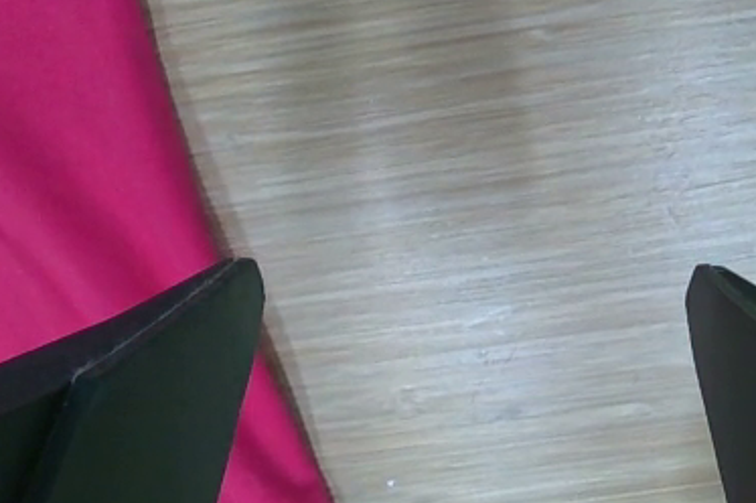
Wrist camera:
How far should I advance the hand so its fingertips are level with the red cloth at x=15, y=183? A rough figure will do. -> Estimated 8 centimetres.
Tell me the sideways offset of the red cloth relative to the end effector. A rough figure will do. -> 15 centimetres left, roughly.
